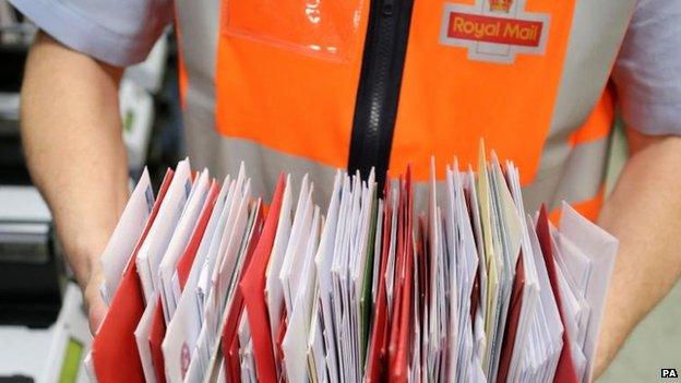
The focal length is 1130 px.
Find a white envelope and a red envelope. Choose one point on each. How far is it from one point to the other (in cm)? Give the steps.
White envelope: at (163, 228), depth ≈ 93.4 cm
Red envelope: at (196, 236), depth ≈ 94.0 cm
Gap across the image ≈ 2.8 cm
Depth gap = 94.0 - 93.4 = 0.6 cm
Total distance = sqrt(gap across the image^2 + depth gap^2) = sqrt(2.8^2 + 0.6^2) = 2.9 cm
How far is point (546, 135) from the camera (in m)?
1.25
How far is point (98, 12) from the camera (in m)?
1.28
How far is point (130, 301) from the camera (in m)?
0.91
